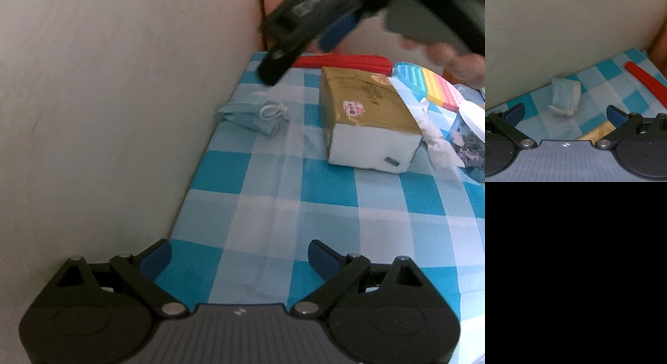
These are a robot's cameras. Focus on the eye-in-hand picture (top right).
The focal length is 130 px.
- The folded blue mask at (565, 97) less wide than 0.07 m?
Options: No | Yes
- Yes
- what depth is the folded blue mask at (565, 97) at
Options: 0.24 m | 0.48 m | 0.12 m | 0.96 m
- 0.24 m
